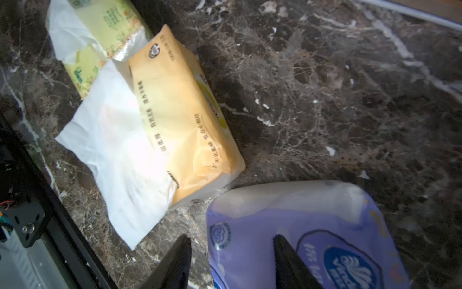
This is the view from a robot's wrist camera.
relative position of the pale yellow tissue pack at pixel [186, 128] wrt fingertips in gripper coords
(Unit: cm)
2.9 left, then 5.0 up, then 4.0 forward

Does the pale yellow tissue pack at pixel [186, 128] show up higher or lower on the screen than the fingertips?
higher

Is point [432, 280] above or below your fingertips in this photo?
below

